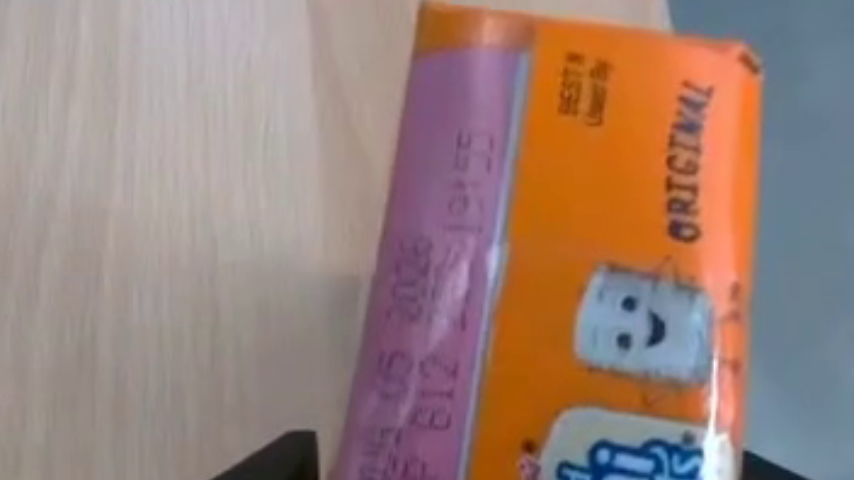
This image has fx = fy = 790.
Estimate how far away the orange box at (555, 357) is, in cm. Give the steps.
Real size ≈ 4.0 cm
Edges: (362, 332), (742, 382)
Size in pixels = sqrt((742 - 362)^2 + (382 - 332)^2) = 383 px
Depth = focal length * real size / size in pixels = 790 * 4.0 / 383 = 8.3 cm
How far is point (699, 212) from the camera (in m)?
0.08
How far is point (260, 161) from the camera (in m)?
0.20
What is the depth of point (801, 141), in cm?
141.3
